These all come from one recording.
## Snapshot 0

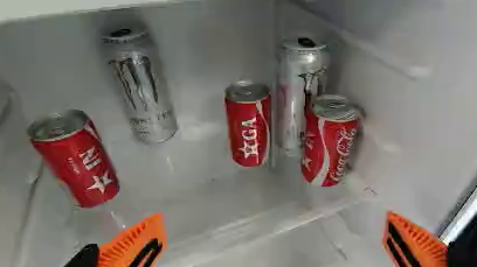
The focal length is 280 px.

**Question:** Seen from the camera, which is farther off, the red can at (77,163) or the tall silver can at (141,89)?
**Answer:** tall silver can

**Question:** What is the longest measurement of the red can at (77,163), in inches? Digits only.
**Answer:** 4.2

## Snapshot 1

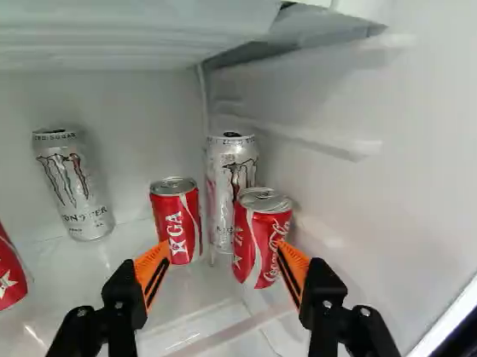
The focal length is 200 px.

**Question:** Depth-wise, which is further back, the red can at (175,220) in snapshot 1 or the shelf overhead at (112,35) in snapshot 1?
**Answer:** red can

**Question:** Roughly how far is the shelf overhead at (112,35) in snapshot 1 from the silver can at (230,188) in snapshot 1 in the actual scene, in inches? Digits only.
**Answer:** 6.2

